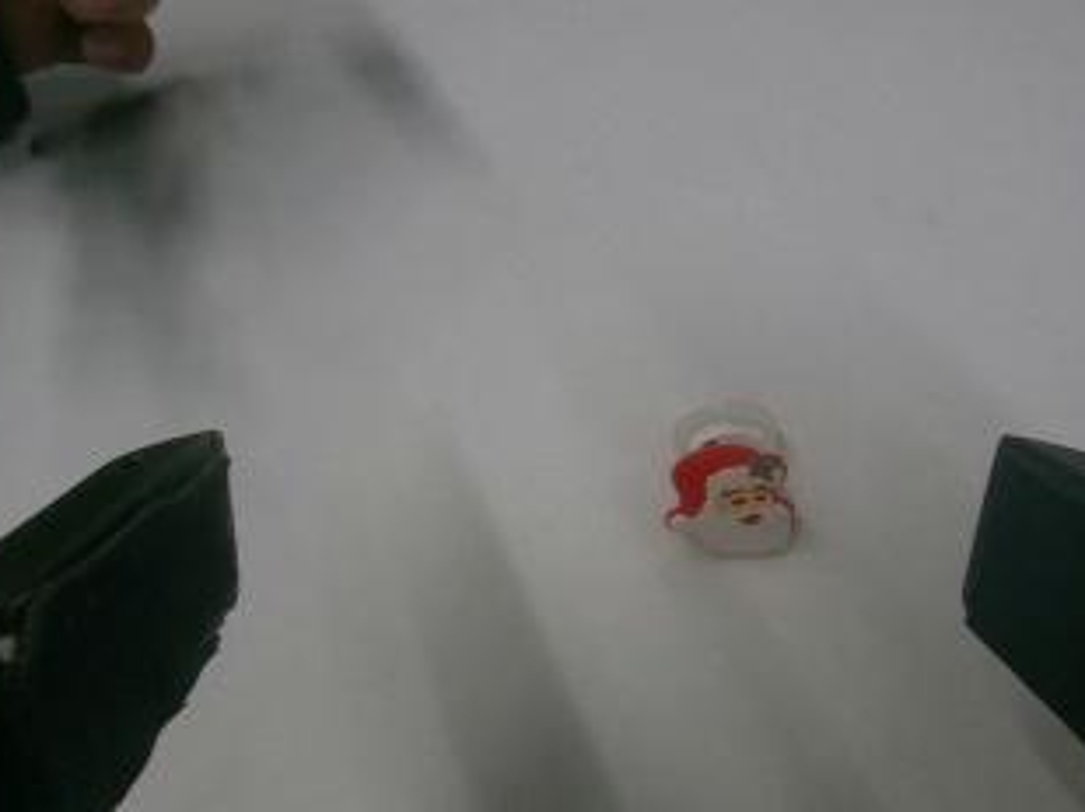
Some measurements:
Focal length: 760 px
[request] teleop here, will the Santa charm at (736, 509) fit between the pads at 5 centimetres open?
[reply] Yes
